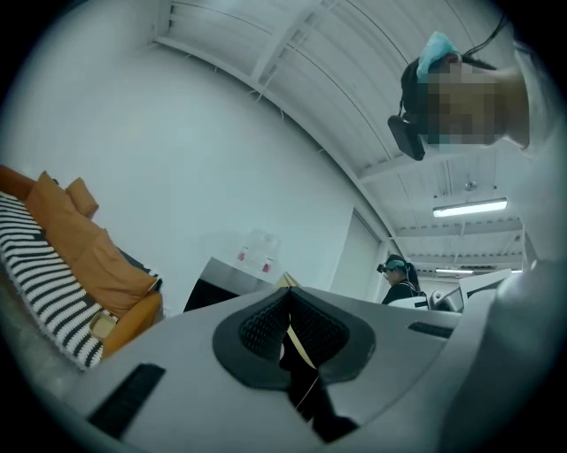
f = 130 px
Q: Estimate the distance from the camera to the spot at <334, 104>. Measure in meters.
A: 1.070
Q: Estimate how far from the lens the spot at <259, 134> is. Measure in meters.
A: 1.145
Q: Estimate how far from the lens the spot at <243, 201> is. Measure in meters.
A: 1.039
